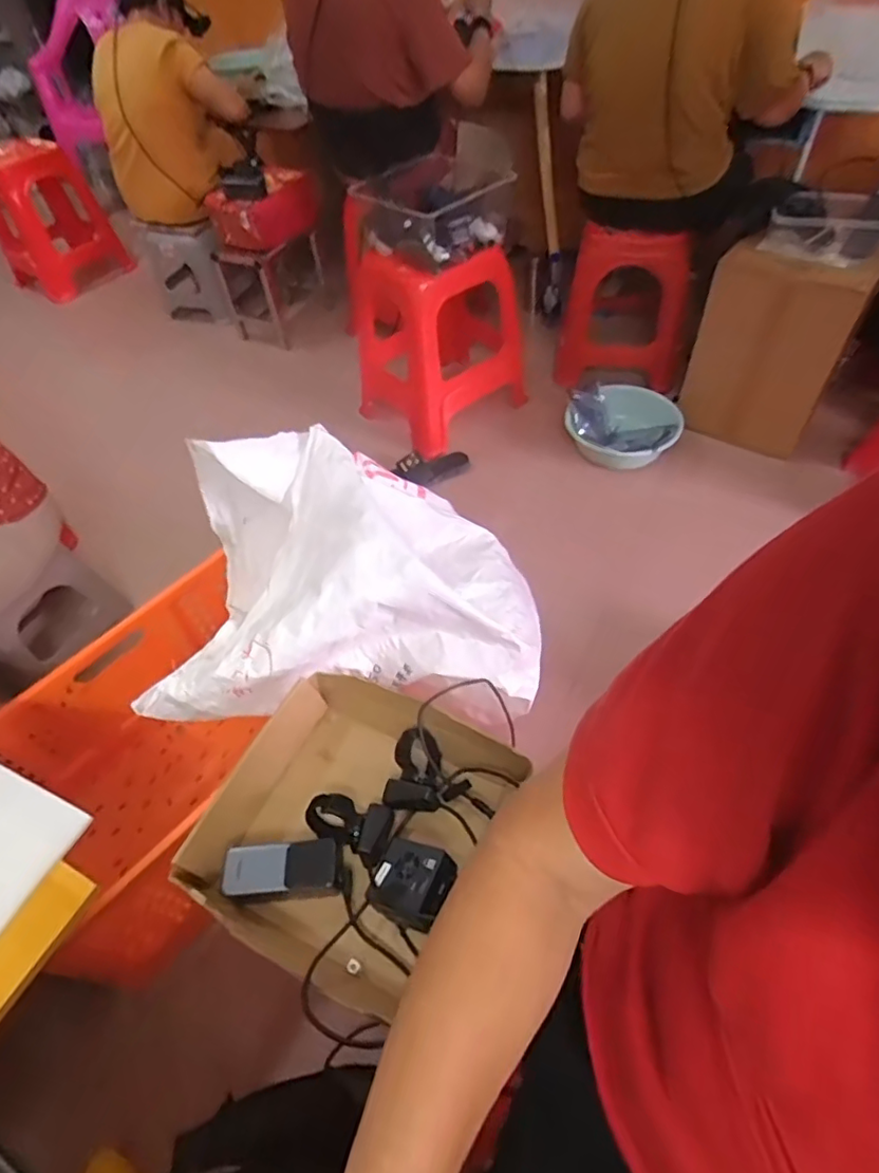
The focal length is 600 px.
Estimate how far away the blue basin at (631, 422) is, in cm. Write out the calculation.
Edge pixels: (563, 424), (684, 424)
True span ≈ 33.3 cm
Span in the image = 684 - 563 = 121 px
Distance from the camera = focal length · true span / span in the image = 600 · 33.3 / 121 = 165.1 cm
